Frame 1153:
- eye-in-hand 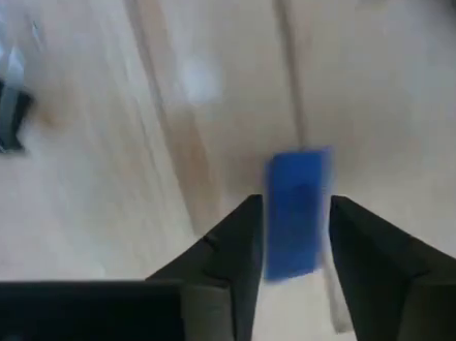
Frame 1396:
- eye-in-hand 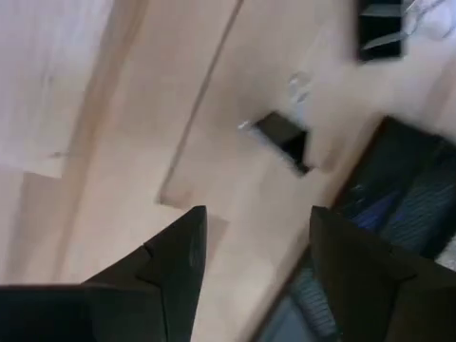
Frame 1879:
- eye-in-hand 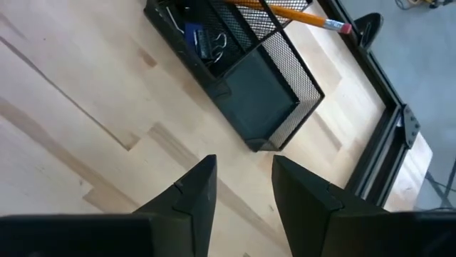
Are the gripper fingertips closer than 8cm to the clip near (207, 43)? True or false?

False.

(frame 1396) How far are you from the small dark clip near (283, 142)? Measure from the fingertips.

3.6cm.

